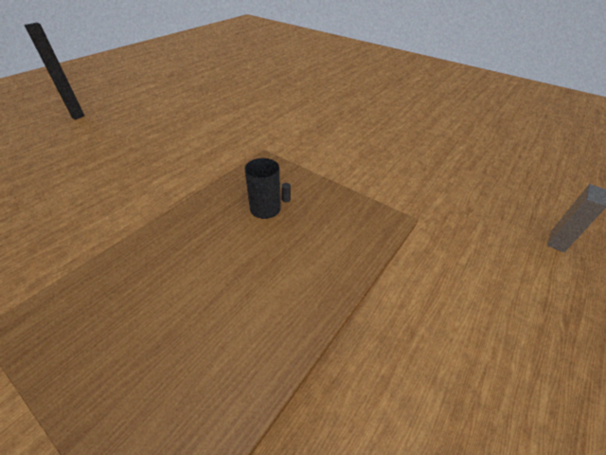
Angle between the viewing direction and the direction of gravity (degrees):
45 deg
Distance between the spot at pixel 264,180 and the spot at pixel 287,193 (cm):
13.8 cm
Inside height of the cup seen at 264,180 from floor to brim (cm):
14.1 cm
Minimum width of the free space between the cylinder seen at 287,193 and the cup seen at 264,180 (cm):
1.3 cm
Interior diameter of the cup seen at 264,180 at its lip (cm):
9.1 cm
